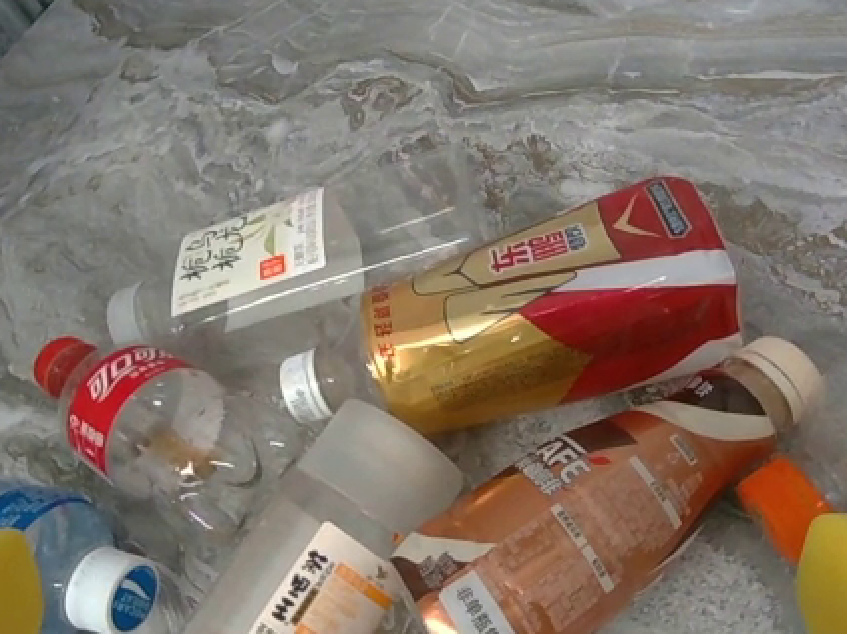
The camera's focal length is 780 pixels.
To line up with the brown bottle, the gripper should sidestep right.
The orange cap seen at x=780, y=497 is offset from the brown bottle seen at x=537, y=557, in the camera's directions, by 0.077 m to the right, 0.016 m up and 0.006 m forward.
